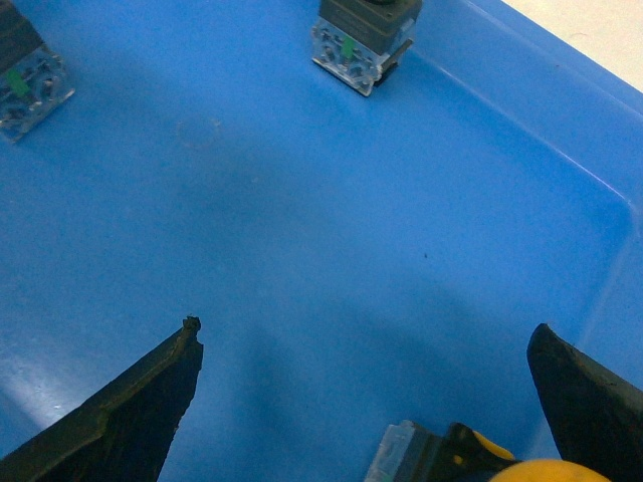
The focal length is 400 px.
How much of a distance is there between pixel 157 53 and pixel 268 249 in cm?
10.6

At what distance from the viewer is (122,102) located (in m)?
0.167

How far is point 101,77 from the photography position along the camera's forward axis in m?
0.171

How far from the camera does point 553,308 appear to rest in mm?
161

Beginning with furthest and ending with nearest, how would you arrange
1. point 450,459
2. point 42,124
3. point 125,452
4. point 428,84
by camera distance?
1. point 428,84
2. point 42,124
3. point 450,459
4. point 125,452

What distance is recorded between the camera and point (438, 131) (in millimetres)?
185

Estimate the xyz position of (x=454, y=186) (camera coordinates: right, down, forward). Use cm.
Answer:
(5.5, -2.9, 17.6)

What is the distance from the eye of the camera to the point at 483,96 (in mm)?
195

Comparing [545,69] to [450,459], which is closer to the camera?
[450,459]

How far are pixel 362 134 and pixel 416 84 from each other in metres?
0.042

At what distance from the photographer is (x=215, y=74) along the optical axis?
179 mm

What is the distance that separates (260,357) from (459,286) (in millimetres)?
80

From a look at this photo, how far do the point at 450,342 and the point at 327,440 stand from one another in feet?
0.184

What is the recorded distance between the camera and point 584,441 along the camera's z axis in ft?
0.271

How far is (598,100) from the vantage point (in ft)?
0.565

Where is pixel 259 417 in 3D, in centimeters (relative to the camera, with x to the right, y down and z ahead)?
(-2.2, 5.2, 13.0)

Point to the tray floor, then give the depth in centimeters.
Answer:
(302, 222), 15.8 centimeters

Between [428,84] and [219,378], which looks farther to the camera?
[428,84]
